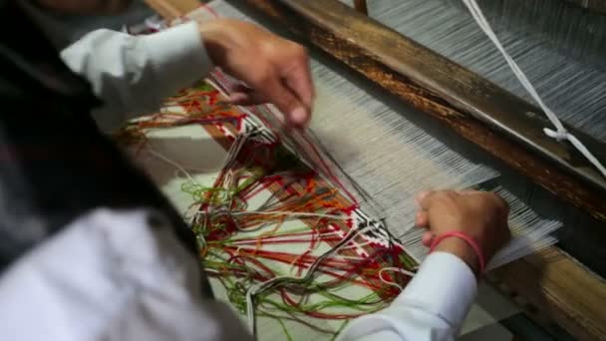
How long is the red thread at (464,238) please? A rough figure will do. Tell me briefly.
I'd say 6 cm.
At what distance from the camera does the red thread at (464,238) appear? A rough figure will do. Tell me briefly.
Depth: 101 cm.
